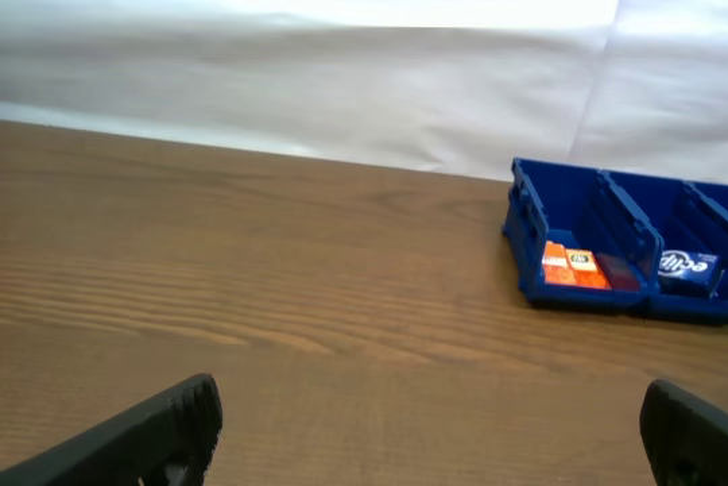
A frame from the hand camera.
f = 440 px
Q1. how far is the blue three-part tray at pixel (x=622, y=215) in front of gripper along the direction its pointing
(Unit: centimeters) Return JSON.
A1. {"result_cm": 31.7}

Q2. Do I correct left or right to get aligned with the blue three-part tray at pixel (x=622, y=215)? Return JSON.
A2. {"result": "right"}

